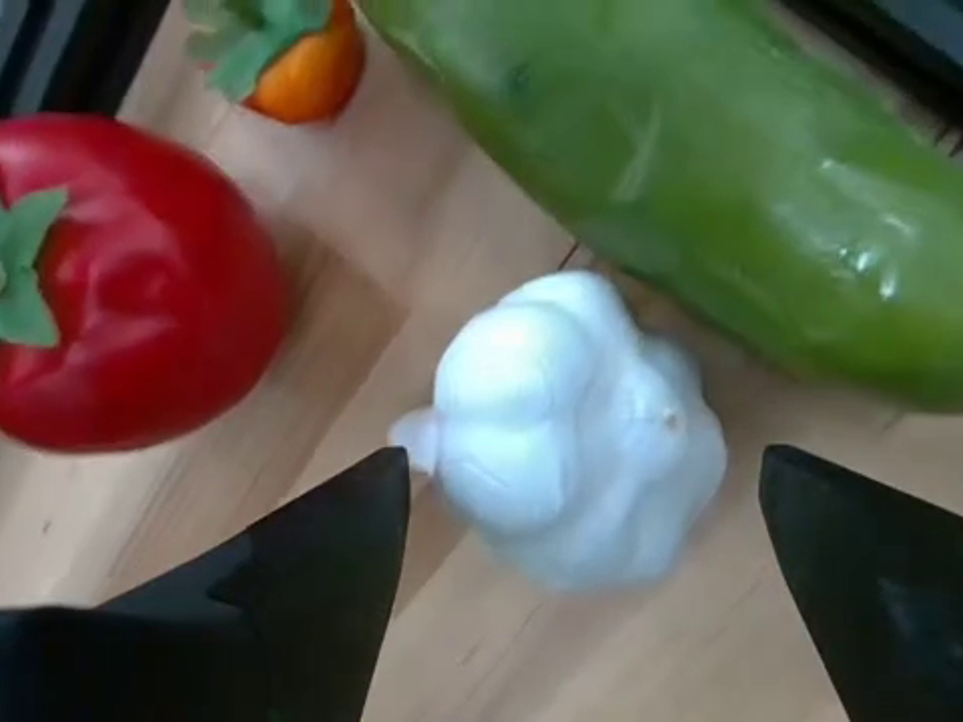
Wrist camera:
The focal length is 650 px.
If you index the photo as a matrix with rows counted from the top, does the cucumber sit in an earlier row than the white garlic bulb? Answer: yes
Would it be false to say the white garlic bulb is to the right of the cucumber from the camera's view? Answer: yes
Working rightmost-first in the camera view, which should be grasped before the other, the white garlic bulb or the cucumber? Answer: the cucumber
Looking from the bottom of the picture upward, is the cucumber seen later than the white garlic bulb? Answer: yes
